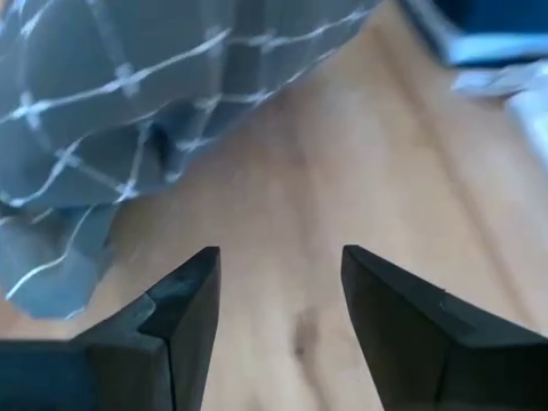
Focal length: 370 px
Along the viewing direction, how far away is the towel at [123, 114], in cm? 11.7 centimetres.
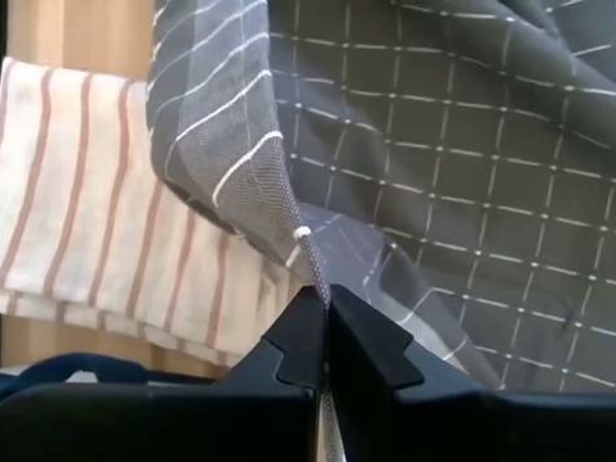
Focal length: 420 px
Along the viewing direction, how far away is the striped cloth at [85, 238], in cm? 28.7 centimetres.
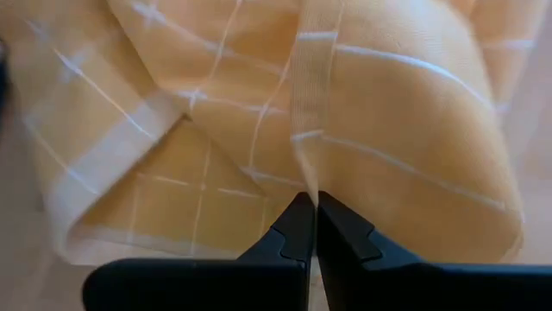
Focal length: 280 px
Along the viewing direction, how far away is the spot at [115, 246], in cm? 14.5 centimetres.
